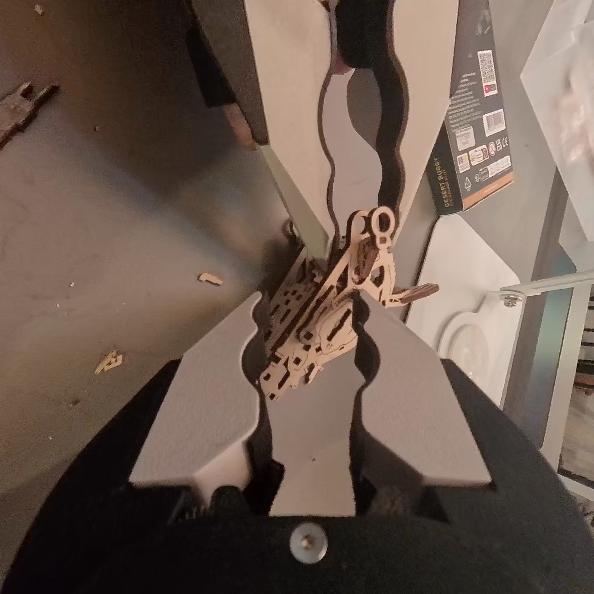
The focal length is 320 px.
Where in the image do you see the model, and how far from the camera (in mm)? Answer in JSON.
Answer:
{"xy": [314, 326], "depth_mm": 141}

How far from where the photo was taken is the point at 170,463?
0.063 m

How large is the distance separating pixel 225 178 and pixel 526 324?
0.362 metres

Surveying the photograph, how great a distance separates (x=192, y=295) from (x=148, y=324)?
0.97 inches

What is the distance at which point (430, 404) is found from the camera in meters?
0.075

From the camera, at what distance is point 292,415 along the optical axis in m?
0.191

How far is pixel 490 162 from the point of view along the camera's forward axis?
26.7 cm

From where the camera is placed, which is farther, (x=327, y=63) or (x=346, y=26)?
(x=346, y=26)

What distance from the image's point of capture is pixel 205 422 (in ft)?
0.236

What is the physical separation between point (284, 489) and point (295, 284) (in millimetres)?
127

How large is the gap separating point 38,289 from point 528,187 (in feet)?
1.447

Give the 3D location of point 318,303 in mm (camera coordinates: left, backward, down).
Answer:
(-10, -141, 4)

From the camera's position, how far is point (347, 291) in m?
0.150

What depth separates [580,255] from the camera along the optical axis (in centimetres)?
43.6

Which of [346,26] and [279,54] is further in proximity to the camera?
[346,26]

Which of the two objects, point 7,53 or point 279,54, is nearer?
point 279,54

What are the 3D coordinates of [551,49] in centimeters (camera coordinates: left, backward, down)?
(-24.2, -31.1, -23.3)

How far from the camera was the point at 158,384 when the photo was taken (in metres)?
0.083
